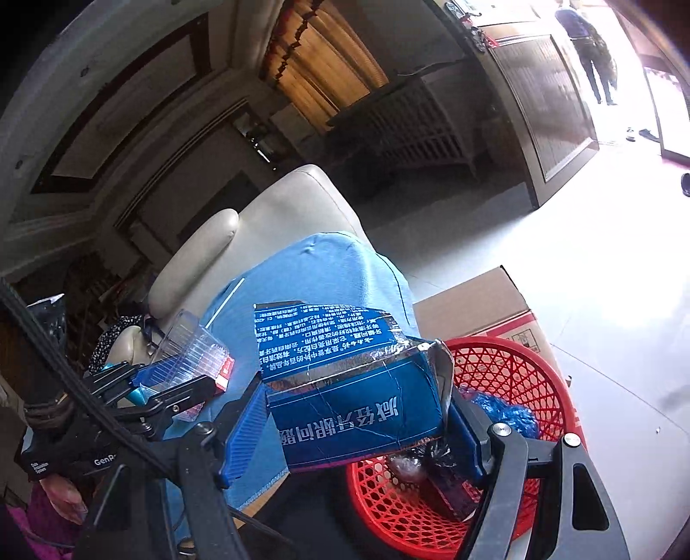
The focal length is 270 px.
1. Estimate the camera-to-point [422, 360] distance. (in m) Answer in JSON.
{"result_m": 0.094}
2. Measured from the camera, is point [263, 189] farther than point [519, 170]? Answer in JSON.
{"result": true}
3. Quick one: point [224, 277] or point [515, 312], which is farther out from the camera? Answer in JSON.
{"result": "point [224, 277]"}
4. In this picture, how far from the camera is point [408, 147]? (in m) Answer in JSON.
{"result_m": 1.878}
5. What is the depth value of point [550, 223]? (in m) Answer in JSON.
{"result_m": 0.959}
